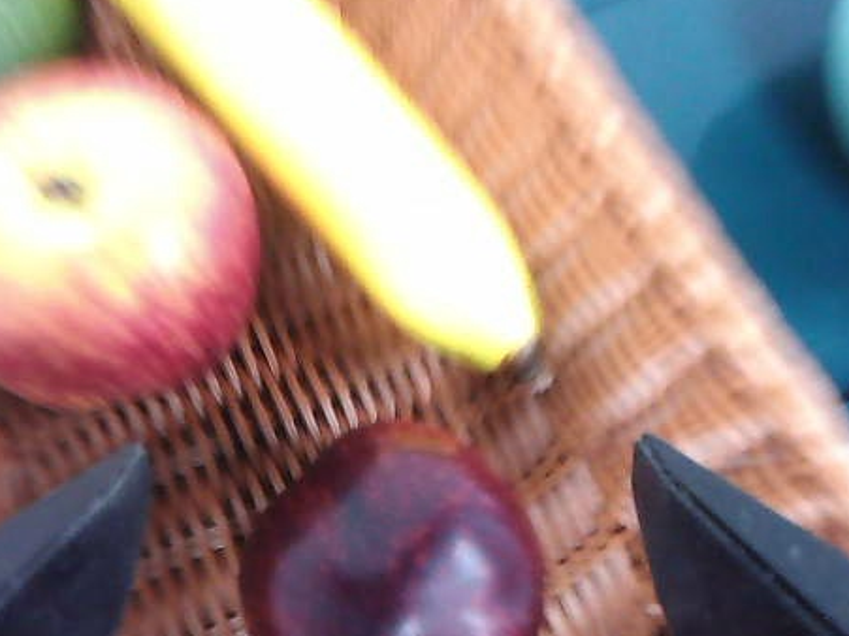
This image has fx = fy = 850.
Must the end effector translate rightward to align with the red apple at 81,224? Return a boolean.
false
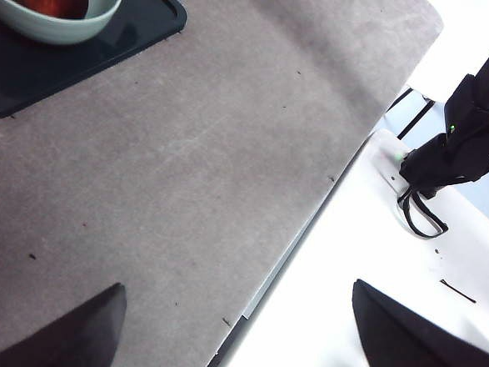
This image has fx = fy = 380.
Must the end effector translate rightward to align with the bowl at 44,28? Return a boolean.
false
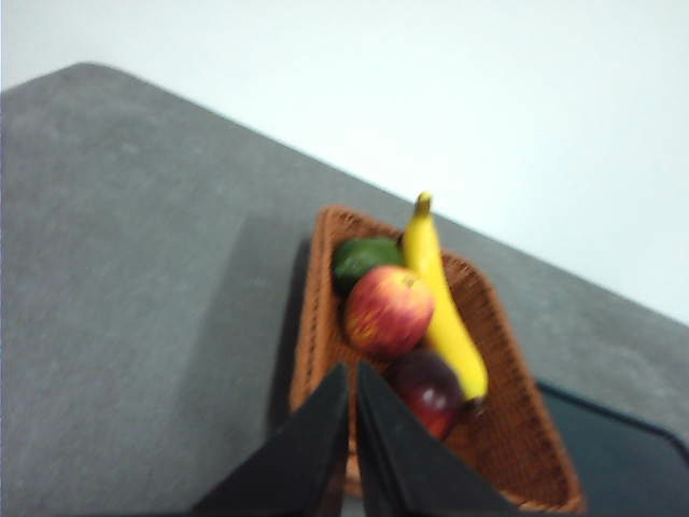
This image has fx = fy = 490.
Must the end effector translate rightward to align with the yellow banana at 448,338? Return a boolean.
true
